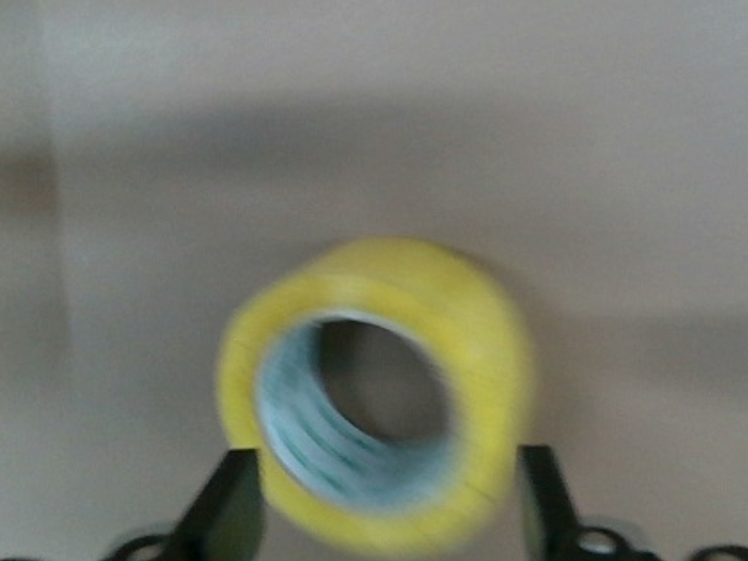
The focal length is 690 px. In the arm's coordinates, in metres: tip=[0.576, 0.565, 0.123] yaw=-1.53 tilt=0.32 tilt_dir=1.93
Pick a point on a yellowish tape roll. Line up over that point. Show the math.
Yellowish tape roll: at (374, 497)
Going straight down, the gripper lands at: (461, 366)
Gap right in the image ≈ -0.035 m
Gap up in the image ≈ -0.060 m
Image right, in the arm's axes = (cos(yaw), sin(yaw)) = (cos(-1.53), sin(-1.53)) = (0.041, -0.999)
Image up, in the arm's axes = (-sin(yaw), cos(yaw)) = (0.999, 0.041)
Move = gap right × image right + gap up × image up = -0.035 × (0.041, -0.999) + (-0.060) × (0.999, 0.041) = (-0.061, 0.033) m
New position = tip + move = (0.576, 0.565) + (-0.061, 0.033) = (0.515, 0.598) m
Distance to move = √((-0.061)² + 0.033²) = 0.069 m
Lined up before moving (within 0.02 m)? 0.069 ≥ 0.02, so no
